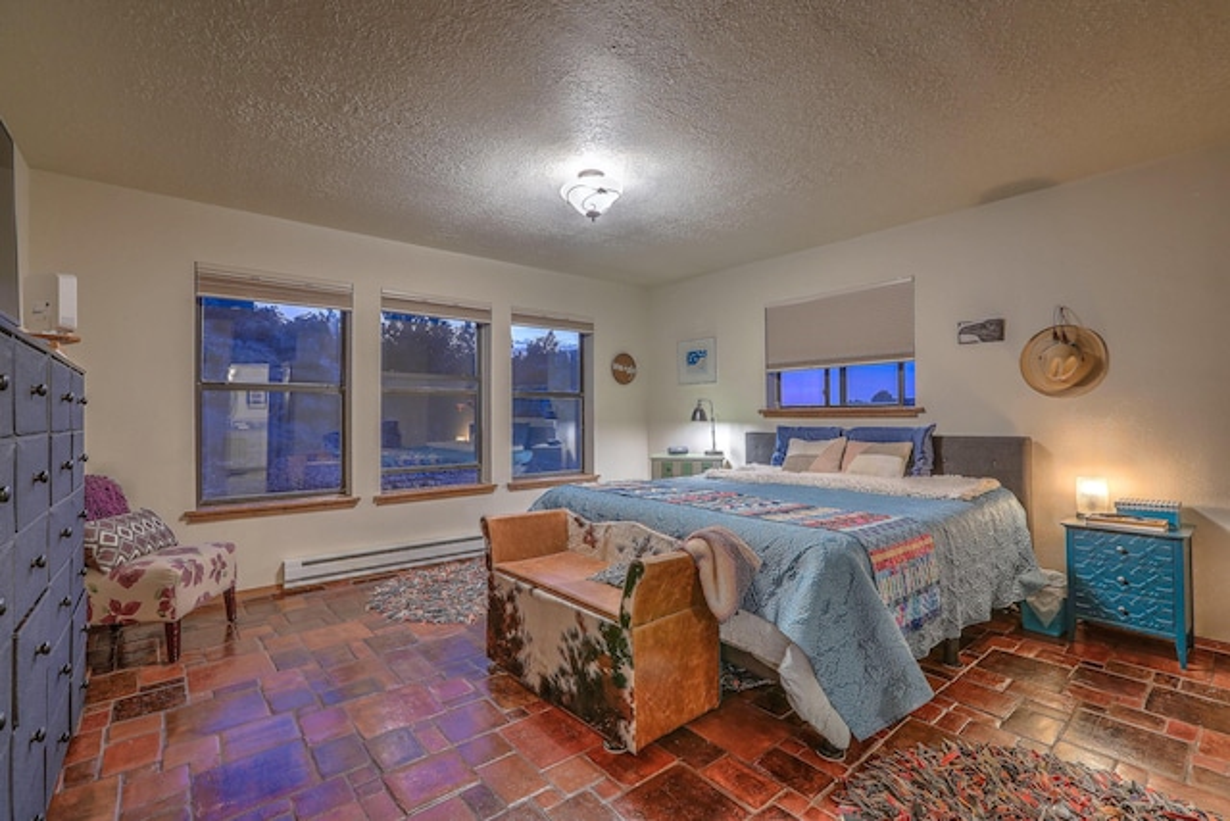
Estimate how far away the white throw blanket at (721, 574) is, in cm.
211.3
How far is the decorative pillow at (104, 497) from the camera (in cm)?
309.8
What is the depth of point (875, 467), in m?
3.652
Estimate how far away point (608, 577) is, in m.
2.412
